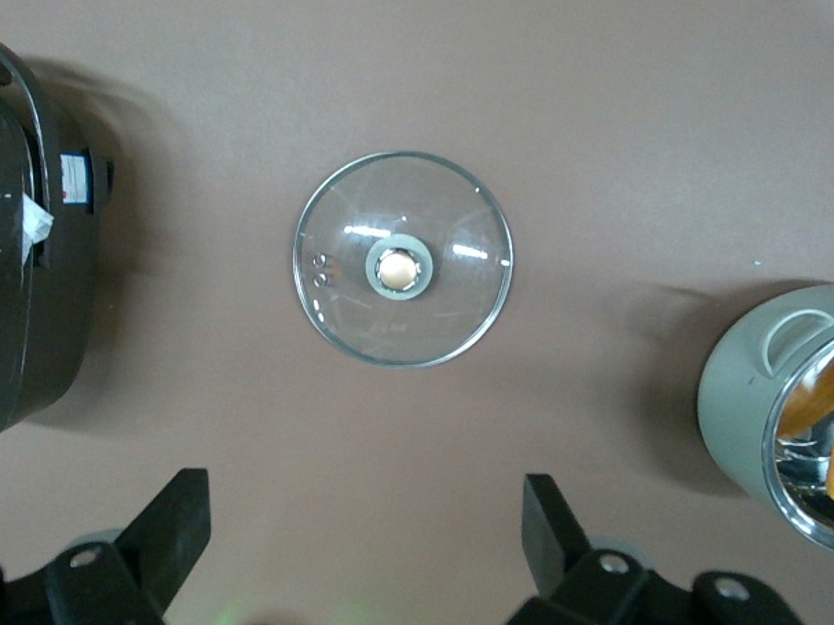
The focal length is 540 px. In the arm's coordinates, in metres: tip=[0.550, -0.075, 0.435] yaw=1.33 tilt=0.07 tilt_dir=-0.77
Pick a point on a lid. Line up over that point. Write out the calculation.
Lid: at (403, 252)
Going straight down, the gripper lands at: (405, 300)
Gap right in the image ≈ -0.001 m
Gap up in the image ≈ 0.052 m
Image right, in the arm's axes = (cos(yaw), sin(yaw)) = (cos(1.33), sin(1.33)) = (0.238, 0.971)
Image up, in the arm's axes = (-sin(yaw), cos(yaw)) = (-0.971, 0.238)
Move = gap right × image right + gap up × image up = -0.001 × (0.238, 0.971) + 0.052 × (-0.971, 0.238) = (-0.051, 0.011) m
Goal = tip + move = (0.550, -0.075) + (-0.051, 0.011) = (0.499, -0.064) m
Length of the move = √((-0.051)² + 0.011²) = 0.052 m
Lined up before the move (within 0.02 m)? 0.052 ≥ 0.02, so no
